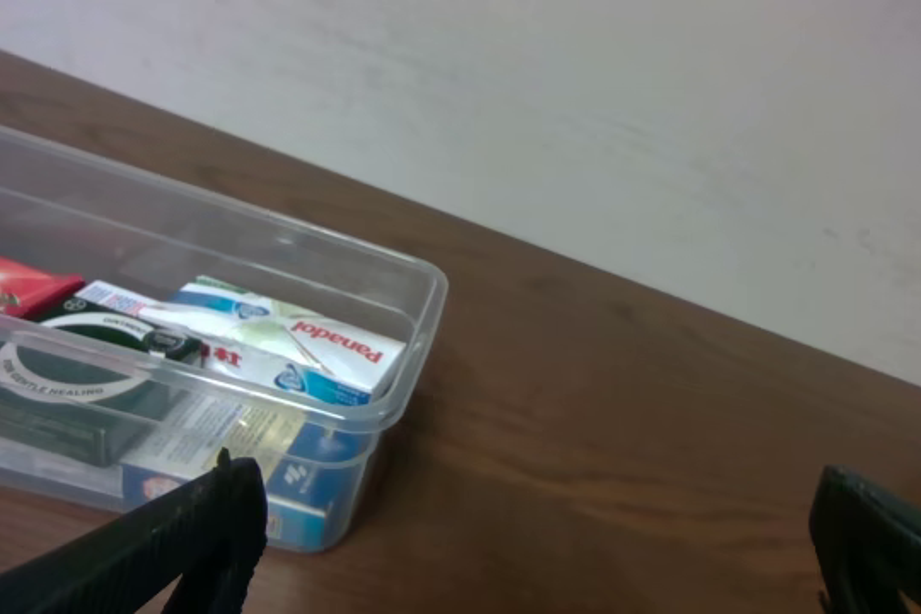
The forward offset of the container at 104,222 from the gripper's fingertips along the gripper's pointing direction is 21.9 centimetres.
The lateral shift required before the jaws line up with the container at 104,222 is 24.0 centimetres left.
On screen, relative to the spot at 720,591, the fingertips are higher.
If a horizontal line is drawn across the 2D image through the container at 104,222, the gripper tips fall below it.
